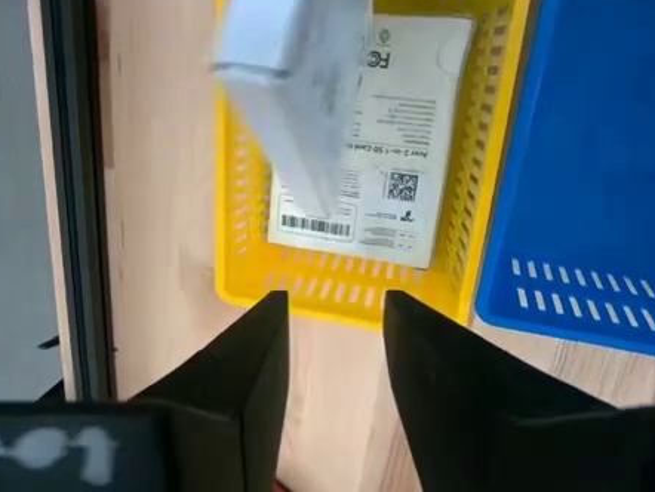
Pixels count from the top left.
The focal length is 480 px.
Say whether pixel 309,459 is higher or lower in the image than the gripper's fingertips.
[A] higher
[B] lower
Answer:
[B]
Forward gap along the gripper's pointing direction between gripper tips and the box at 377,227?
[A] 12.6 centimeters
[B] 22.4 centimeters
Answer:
[A]
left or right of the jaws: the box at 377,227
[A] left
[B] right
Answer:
[B]
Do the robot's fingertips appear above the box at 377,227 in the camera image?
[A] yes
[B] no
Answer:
[B]
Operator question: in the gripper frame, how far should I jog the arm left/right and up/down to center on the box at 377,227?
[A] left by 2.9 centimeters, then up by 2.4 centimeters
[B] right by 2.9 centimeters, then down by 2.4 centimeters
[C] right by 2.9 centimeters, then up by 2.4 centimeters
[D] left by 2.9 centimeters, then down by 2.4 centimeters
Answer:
[B]
